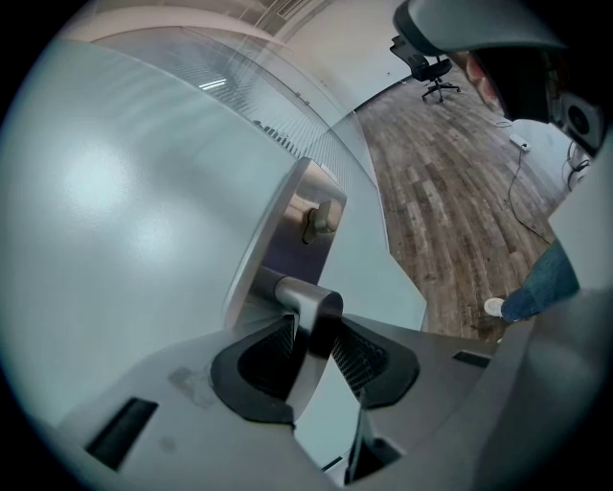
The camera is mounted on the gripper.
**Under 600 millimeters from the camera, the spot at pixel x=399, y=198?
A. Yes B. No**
B

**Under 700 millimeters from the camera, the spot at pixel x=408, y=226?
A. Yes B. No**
B

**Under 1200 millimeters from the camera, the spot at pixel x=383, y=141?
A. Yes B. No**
B

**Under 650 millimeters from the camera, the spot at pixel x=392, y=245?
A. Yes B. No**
B

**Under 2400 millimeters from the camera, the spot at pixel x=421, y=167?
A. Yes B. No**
A

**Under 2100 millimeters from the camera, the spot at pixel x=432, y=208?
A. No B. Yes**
B

